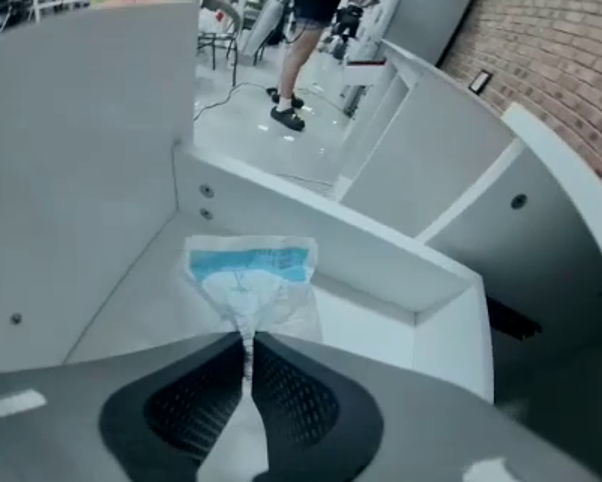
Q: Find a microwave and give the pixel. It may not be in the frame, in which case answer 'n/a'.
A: n/a
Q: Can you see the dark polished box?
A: No.
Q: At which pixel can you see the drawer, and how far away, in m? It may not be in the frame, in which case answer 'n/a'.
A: (367, 254), 0.20 m
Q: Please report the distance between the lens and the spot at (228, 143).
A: About 1.21 m.
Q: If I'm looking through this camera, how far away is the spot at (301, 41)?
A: About 1.11 m.
